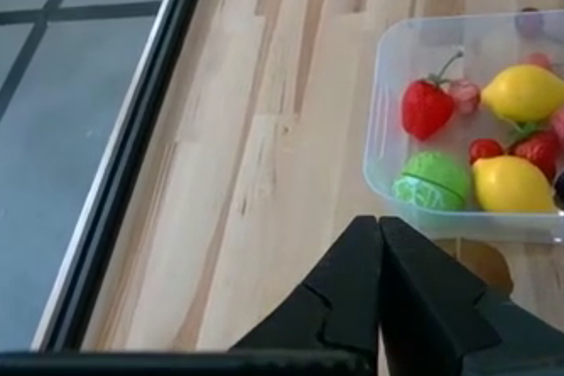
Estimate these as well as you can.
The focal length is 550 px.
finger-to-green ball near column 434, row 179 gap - 27.4 cm.
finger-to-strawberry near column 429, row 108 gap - 32.2 cm.
